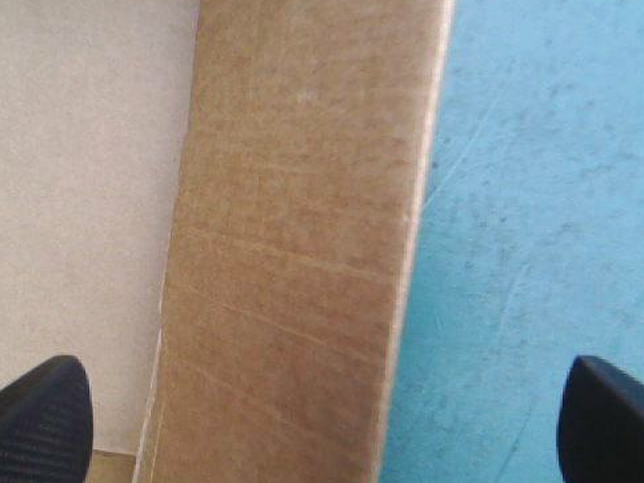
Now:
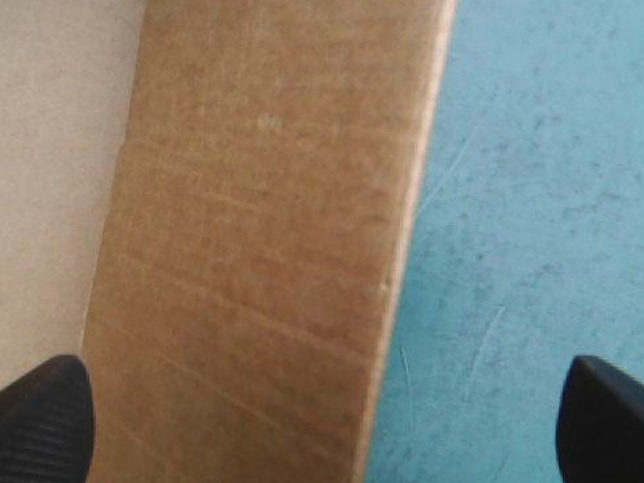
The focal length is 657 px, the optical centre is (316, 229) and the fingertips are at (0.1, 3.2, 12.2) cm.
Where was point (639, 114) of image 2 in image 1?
out of view
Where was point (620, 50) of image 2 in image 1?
[629, 17]
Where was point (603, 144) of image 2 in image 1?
[616, 107]
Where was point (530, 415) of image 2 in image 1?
[555, 364]
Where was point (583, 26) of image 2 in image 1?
out of view
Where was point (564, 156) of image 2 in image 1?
[579, 121]
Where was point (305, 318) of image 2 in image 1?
[343, 254]
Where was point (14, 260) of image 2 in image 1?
[85, 246]
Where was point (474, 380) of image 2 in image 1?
[501, 334]
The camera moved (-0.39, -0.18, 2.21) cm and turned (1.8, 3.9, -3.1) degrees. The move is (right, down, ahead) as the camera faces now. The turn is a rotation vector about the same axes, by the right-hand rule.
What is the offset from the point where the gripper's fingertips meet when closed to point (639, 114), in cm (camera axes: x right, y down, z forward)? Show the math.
In image 1: out of view, so can't triangulate
Estimated depth: about 21.8 cm
Right of the camera = (x - centre x) * depth / focal length = (639 - 316) * 21.8 / 657 = 10.7 cm
Down from the camera = (y - centre y) * depth / focal length = (114 - 229) * 21.8 / 657 = -3.8 cm
Offset = (right, down, depth) - fingertips = (10.7, -3.8, 21.8) - (0.1, 3.2, 12.2) = (10.6, -7.0, 9.6) cm
Between the fingers? no
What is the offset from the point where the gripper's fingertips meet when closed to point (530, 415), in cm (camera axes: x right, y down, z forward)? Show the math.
In image 1: (555, 364)
Lens distortion: small
Without the rotation = (555, 364) rotated by (-1.8, -3.9, 3.1) degrees = (499, 394)
Disparity in x = 499 - 530 = -31 px
Pixels from centre = 499 - 316 = 183 px
Depth = (focal length * move right - pixels from centre * move ahead) / disparity = (657 * (-0.39) - 183 * 2.21) / (-31) = (-256.23 - 404.43) / (-31) = -660.66 / (-31) = 21.3 cm
Right of the camera = (x - centre x) * depth / focal length = (530 - 316) * 21.3 / 657 = 6.9 cm
Down from the camera = (y - centre y) * depth / focal length = (415 - 229) * 21.3 / 657 = 6.0 cm
Offset = (right, down, depth) - fingertips = (6.9, 6.0, 21.3) - (0.1, 3.2, 12.2) = (6.8, 2.8, 9.1) cm
Between the fingers? no
